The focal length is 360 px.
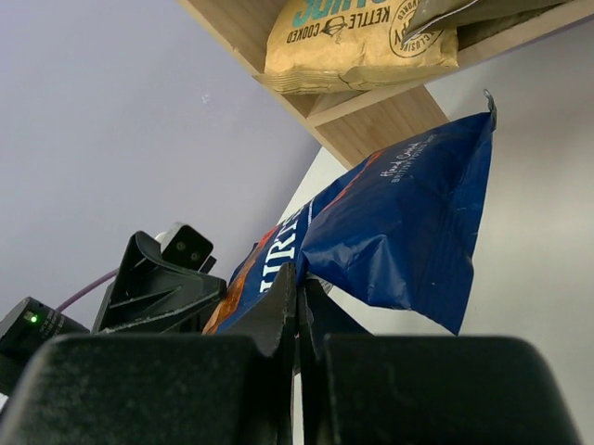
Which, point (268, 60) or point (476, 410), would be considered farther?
point (268, 60)

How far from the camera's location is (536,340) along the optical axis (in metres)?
0.316

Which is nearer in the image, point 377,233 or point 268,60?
point 377,233

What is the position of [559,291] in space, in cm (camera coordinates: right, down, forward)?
(23.4, 5.9, 32.5)

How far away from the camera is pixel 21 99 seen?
1.966 ft

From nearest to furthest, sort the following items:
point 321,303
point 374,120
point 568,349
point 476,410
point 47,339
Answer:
point 476,410 → point 321,303 → point 47,339 → point 568,349 → point 374,120

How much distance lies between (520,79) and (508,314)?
37.3 centimetres

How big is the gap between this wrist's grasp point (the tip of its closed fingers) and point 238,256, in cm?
68.3

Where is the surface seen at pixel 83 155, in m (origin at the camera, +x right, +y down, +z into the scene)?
(-0.390, -0.128, 0.646)

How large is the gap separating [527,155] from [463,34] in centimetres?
24.5

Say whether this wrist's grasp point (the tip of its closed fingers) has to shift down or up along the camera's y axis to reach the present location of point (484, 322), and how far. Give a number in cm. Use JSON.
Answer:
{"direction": "down", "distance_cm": 7.6}

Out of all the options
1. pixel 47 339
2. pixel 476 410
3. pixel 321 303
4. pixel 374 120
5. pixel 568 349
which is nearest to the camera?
pixel 476 410

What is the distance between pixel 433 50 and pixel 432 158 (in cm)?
14.3

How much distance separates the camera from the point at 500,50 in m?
0.248

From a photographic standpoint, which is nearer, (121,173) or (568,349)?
(568,349)

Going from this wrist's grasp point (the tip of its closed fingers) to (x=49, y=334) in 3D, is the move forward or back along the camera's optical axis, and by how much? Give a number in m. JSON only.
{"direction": "forward", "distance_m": 0.113}

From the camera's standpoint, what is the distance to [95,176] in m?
0.657

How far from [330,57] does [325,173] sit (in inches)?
19.63

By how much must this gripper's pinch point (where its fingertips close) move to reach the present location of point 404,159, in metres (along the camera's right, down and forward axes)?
(0.045, -0.047, 0.001)

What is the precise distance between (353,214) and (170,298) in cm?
14.1

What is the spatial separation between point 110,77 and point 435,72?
63.4 centimetres

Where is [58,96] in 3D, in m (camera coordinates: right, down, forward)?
(-0.421, -0.226, 0.626)

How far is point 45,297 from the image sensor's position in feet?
2.023

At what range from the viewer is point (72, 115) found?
637 mm

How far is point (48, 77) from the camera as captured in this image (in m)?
0.619

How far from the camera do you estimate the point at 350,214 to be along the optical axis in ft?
0.432

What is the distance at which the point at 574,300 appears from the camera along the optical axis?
31.3 centimetres
